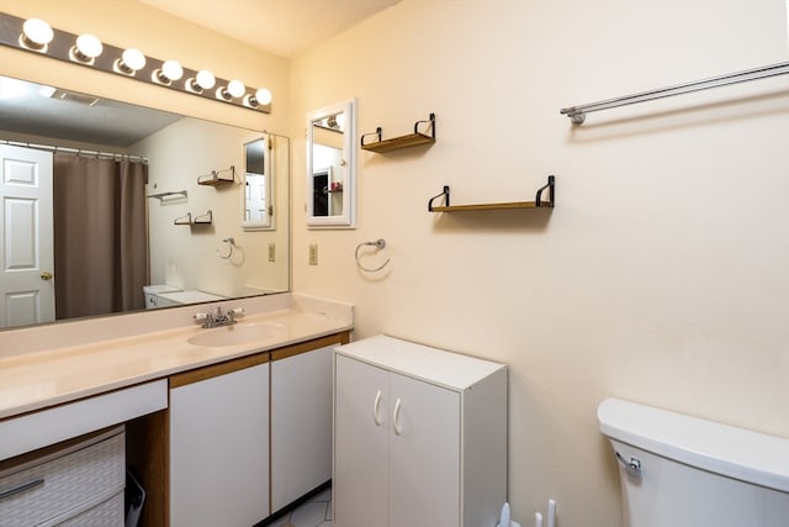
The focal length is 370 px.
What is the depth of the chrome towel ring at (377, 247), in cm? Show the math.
Opposite edges: (354, 258), (390, 258)
Physical size ≈ 18.3 cm
Size in pixels = 390 − 354 = 36 px
Distance from the camera = focal length × physical size / size in pixels = 370 × 18.3 / 36 = 188.1 cm
